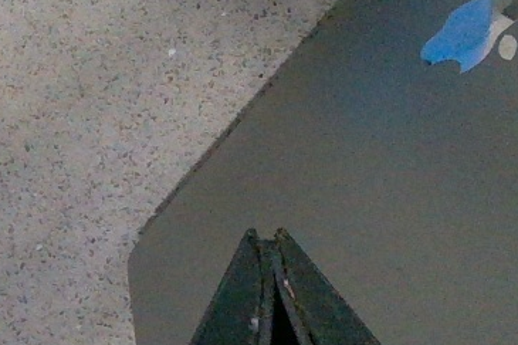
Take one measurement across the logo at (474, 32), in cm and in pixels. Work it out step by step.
Real size ~ 2.6 cm
Edges: (467, 3), (481, 60)
Apparent size = sqrt((481 - 467)**2 + (60 - 3)**2) = 59 px
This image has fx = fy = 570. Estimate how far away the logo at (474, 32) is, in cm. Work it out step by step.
Distance = focal length * real size / apparent size = 570 * 2.6 / 59 = 25.1 cm
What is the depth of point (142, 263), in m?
0.266
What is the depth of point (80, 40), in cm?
31.4
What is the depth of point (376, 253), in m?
0.231
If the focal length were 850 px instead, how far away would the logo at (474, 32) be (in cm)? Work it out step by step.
Distance = focal length * real size / apparent size = 850 * 2.6 / 59 = 37.5 cm
